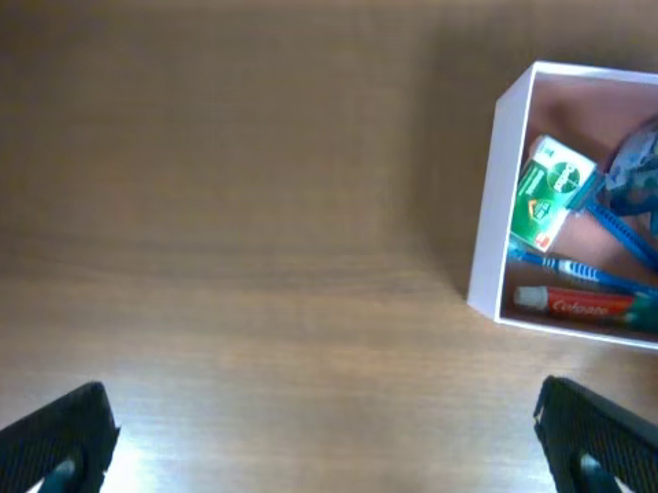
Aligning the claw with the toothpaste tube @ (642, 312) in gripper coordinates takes 27.3 cm right and 15.0 cm down.
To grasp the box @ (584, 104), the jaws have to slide right.
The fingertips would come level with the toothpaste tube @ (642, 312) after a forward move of 25.4 cm.
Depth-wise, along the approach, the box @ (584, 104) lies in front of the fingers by 34.1 cm.
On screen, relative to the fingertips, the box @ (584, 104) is higher.
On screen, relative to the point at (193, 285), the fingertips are lower.
